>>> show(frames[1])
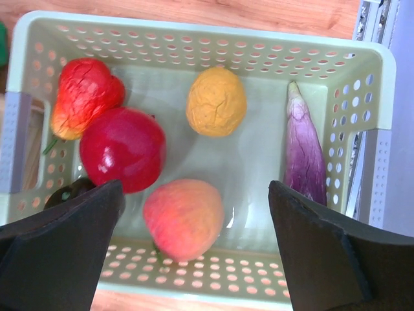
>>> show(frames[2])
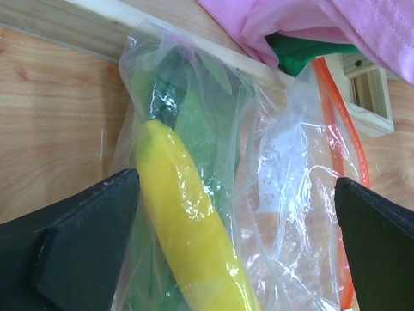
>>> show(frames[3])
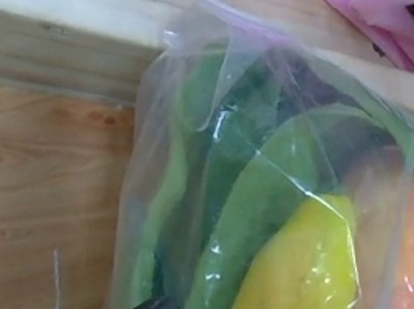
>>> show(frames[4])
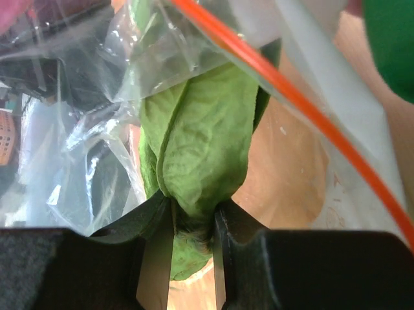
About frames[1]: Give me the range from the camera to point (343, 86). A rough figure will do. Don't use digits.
Twenty-four centimetres.
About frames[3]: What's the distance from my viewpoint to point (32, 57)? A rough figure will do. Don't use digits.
Twenty-one centimetres.
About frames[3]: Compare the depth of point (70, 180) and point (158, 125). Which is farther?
Point (70, 180).
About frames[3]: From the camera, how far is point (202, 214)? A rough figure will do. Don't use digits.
Sixteen centimetres.
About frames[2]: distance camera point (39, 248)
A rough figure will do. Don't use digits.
Eight centimetres.
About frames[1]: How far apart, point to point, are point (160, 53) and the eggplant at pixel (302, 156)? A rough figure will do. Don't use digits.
Seventeen centimetres.
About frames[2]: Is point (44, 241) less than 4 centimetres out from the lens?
No.
